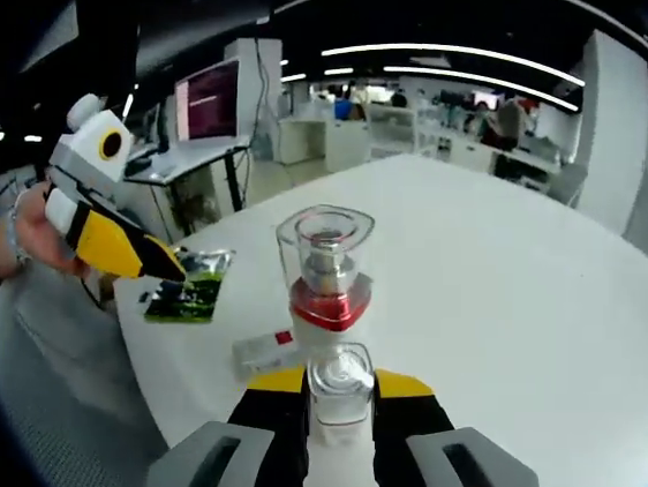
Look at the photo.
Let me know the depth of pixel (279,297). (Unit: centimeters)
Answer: ~30.4 centimeters
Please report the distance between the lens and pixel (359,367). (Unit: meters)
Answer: ~0.094 meters
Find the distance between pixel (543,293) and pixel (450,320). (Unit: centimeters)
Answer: ~19.7 centimeters
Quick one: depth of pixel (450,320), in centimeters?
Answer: ~25.3 centimeters
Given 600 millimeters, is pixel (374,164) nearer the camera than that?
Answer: no
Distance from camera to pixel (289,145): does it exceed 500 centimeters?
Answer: no
